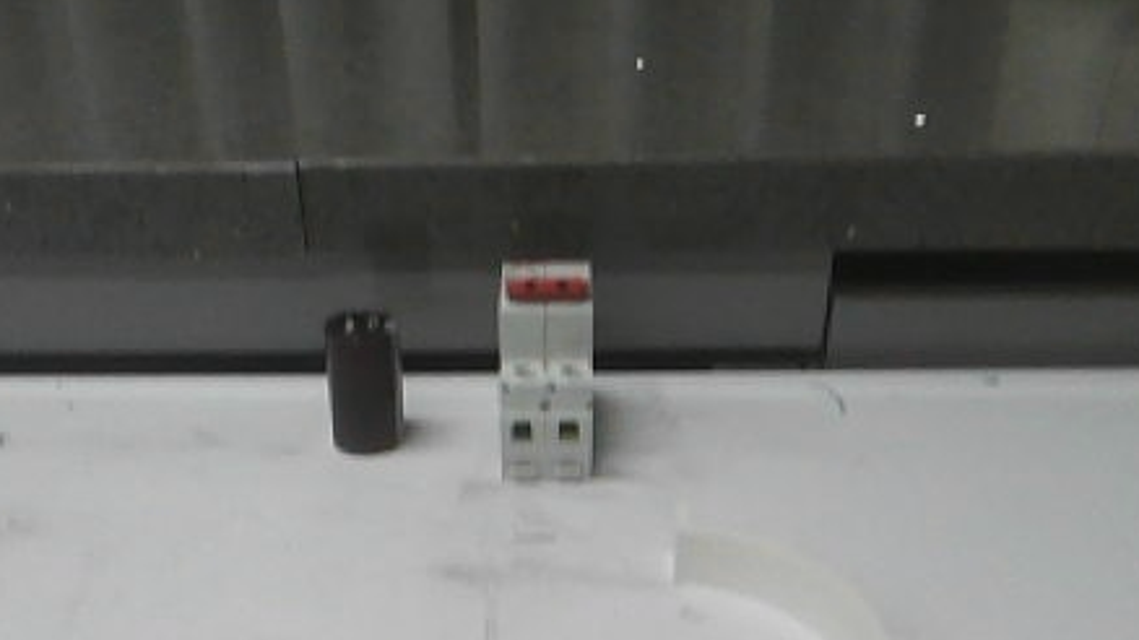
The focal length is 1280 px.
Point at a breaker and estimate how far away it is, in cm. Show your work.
Position in the image: (547, 300)
Edge pixels: (547, 264), (547, 477)
Apparent span = 477 − 264 = 213 px
Physical span ≈ 8.2 cm
Distance = focal length × physical span / apparent span = 1280 × 8.2 / 213 = 49.3 cm
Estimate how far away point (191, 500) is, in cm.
49.5
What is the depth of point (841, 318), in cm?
56.4
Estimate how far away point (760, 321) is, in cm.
56.8
